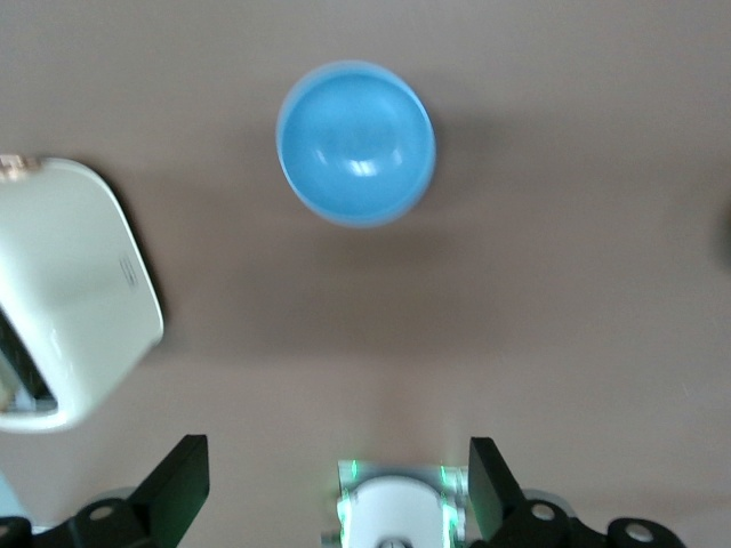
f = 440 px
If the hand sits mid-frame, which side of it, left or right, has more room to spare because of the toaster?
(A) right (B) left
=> (A) right
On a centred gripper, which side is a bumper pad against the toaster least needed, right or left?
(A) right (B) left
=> (A) right
